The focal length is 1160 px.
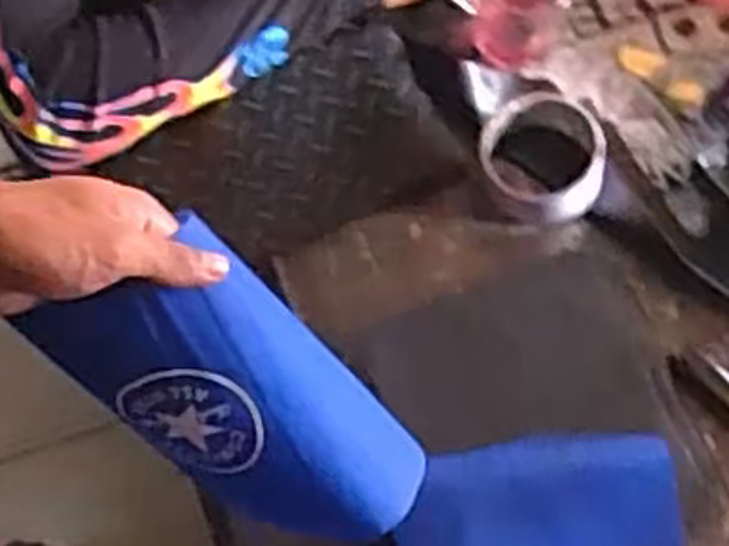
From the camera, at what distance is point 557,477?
76.4 centimetres

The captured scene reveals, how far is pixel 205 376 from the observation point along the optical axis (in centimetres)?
53.5

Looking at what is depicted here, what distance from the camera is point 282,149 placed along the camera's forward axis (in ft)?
2.884

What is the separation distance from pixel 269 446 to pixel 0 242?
166 mm

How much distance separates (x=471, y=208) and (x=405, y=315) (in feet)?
0.316

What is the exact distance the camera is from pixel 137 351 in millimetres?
530

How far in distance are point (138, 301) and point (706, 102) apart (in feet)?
1.706

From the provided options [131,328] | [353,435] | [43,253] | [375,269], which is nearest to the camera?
[43,253]

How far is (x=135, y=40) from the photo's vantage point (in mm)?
870

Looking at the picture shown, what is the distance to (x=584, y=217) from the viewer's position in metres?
0.856

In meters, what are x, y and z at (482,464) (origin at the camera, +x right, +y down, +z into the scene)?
(0.077, 0.126, 0.763)

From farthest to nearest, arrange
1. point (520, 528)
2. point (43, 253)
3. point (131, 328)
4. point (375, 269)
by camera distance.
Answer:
point (375, 269) > point (520, 528) > point (131, 328) > point (43, 253)

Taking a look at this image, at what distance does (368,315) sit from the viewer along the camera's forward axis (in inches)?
32.81

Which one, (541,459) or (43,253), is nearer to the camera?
(43,253)

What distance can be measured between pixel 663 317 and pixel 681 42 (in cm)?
22.0

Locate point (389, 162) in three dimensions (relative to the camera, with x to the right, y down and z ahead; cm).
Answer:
(1.9, -8.3, 87.3)

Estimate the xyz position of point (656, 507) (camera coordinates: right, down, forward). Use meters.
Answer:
(0.189, 0.152, 0.758)

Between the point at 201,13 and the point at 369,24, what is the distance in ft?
0.427

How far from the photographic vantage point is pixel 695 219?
84.4 centimetres

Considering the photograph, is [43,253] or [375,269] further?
[375,269]

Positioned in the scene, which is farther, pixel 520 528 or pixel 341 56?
pixel 341 56

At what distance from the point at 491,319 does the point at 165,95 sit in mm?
289

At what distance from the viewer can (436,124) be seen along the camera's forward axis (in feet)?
2.885
